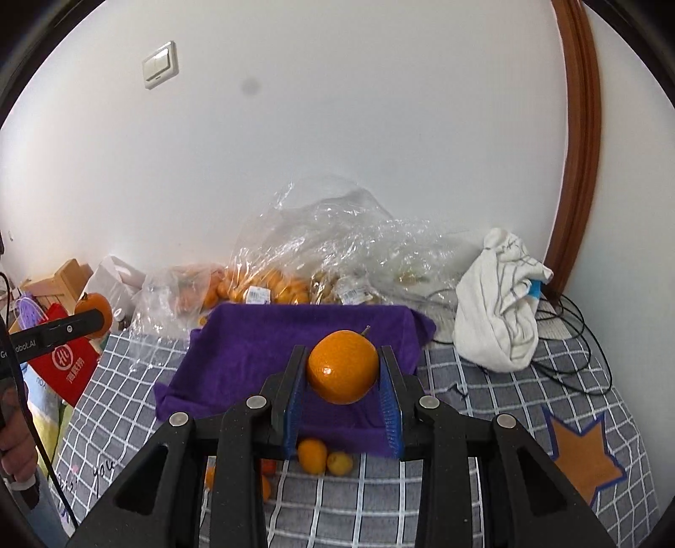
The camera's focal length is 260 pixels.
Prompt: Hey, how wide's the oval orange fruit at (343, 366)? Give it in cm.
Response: 3.1 cm.

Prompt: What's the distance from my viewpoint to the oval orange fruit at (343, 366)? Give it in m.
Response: 0.099 m.

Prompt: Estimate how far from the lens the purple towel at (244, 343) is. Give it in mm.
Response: 395 mm.

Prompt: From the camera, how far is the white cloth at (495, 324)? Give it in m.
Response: 0.293 m.

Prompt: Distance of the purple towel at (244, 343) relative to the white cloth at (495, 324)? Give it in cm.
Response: 37.4 cm.

